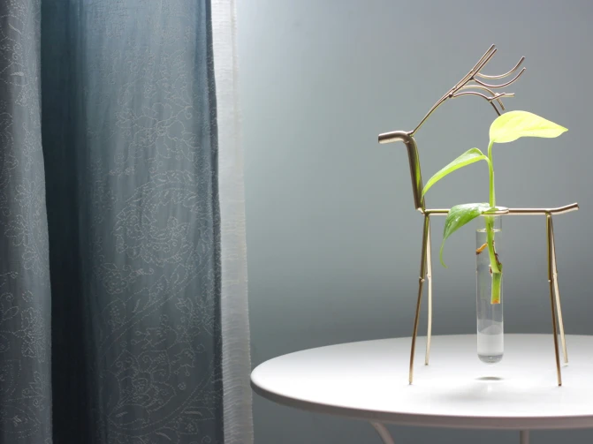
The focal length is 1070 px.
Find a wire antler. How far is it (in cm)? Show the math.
Location: (478, 86)
Edges: (408, 133), (523, 61)
Apparent size = √((523 − 408)² + (133 − 61)²) = 136 px
Real size ≈ 10.3 cm
Depth = focal length × real size / apparent size = 1070 × 10.3 / 136 = 81.0 cm
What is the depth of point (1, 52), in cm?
84.4
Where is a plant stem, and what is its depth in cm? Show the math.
Location: (490, 237)
Edges: (489, 143), (496, 302)
Apparent size = √((496 − 489)² + (302 − 143)²) = 159 px
Real size ≈ 11.6 cm
Depth = focal length × real size / apparent size = 1070 × 11.6 / 159 = 78.1 cm
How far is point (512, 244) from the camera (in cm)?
106.8
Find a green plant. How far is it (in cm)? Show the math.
Location: (470, 156)
Edges: (445, 266), (518, 110)
Apparent size = √((518 − 445)² + (266 − 110)²) = 172 px
Real size ≈ 12.2 cm
Depth = focal length × real size / apparent size = 1070 × 12.2 / 172 = 75.9 cm
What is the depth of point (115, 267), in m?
0.914
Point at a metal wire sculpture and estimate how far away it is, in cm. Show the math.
Location: (426, 267)
Edges: (460, 79), (558, 384)
Apparent size = √((558 − 460)² + (384 − 79)²) = 320 px
Real size ≈ 24.0 cm
Depth = focal length × real size / apparent size = 1070 × 24.0 / 320 = 80.2 cm
